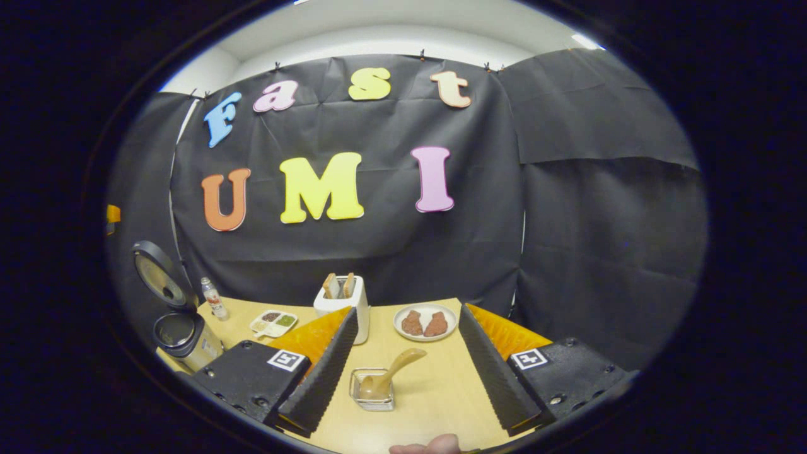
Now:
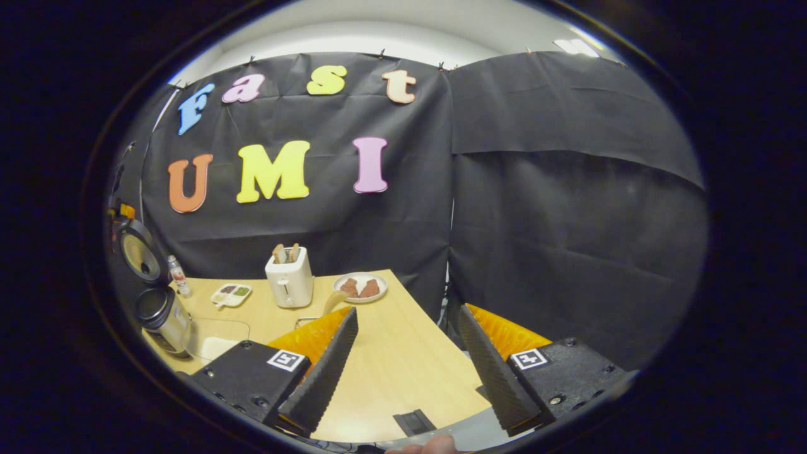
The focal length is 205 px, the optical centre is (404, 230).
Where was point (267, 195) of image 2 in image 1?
[316, 215]
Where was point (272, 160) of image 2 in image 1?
[319, 175]
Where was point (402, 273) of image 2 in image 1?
[467, 299]
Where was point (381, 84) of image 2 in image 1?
[432, 87]
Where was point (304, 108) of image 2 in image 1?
[349, 116]
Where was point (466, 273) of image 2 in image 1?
[535, 296]
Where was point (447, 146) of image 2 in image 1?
[514, 155]
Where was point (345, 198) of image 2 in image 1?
[406, 218]
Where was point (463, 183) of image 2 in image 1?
[534, 197]
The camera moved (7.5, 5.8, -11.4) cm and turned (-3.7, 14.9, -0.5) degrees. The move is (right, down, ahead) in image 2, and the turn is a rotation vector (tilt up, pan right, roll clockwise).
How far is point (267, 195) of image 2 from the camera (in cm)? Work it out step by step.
Same point in image 1: (316, 215)
Lens distortion: too large to triangulate
Depth by eye: about 77.8 cm
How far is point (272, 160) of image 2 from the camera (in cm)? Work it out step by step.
Same point in image 1: (319, 175)
Lens distortion: too large to triangulate
Depth by eye: about 75.9 cm
